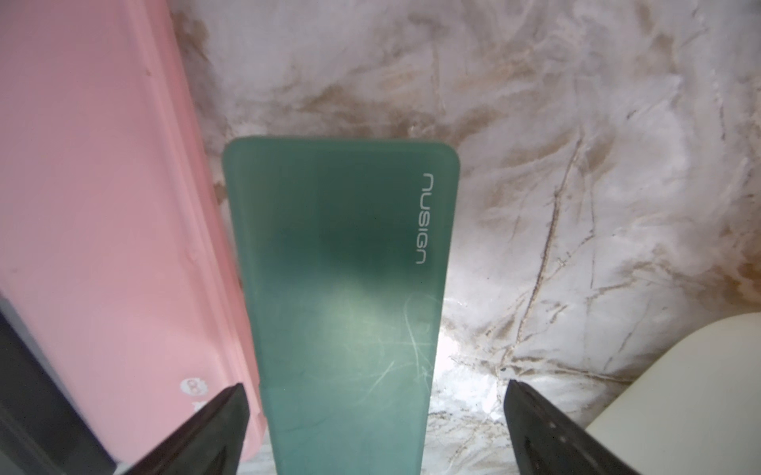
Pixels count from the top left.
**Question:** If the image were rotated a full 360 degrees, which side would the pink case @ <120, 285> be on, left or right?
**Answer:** left

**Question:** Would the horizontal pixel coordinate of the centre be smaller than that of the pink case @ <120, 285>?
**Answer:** no

